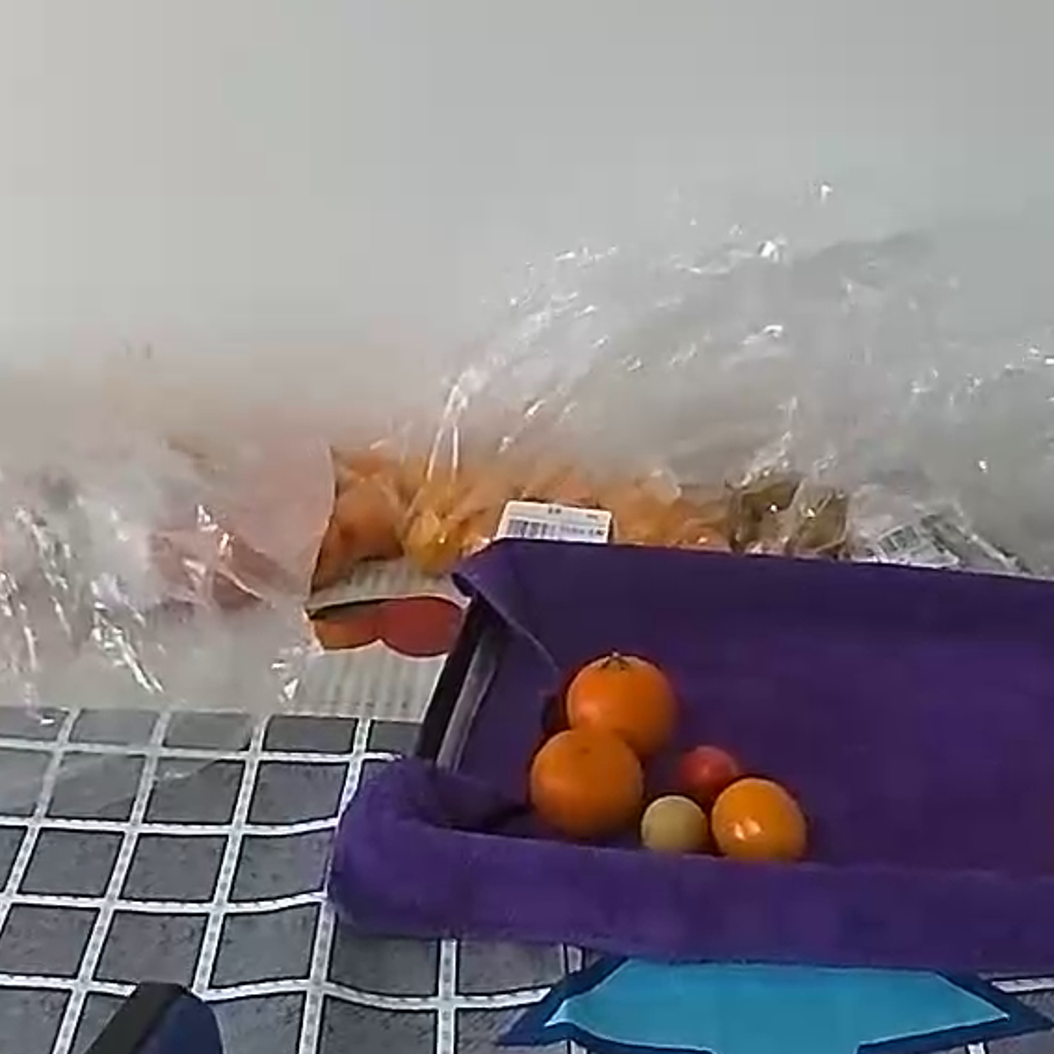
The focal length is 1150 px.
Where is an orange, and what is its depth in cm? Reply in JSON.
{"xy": [590, 789], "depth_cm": 39.9}
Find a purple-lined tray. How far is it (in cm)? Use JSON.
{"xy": [909, 696], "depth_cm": 49.3}
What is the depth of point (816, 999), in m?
0.36
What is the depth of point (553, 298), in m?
0.55
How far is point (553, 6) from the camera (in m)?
0.52
